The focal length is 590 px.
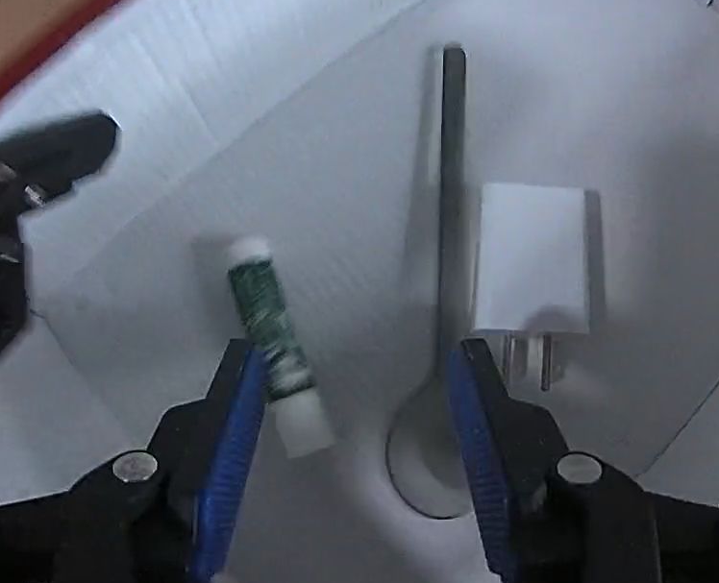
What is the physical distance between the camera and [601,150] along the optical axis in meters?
0.201

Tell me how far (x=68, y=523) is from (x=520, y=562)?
58mm

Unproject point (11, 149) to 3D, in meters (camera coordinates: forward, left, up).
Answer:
(0.117, 0.080, 0.030)

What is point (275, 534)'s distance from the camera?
183 millimetres

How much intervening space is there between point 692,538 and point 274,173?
0.575 feet

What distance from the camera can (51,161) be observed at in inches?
4.96

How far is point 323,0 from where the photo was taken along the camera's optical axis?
0.171m

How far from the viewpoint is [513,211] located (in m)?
0.177

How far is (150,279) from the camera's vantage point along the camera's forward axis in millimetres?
201

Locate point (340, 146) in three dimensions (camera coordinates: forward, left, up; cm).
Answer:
(20.7, 0.7, 5.1)

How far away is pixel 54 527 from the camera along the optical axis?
7.3cm

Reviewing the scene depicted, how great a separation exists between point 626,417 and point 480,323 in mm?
65

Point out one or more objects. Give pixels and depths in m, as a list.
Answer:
- spoon (443,229): 0.198 m

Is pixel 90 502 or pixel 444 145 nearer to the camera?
pixel 90 502

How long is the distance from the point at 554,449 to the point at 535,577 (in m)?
0.021

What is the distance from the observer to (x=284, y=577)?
180 millimetres

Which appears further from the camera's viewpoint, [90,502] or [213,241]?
[213,241]

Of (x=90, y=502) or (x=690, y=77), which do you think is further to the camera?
(x=690, y=77)
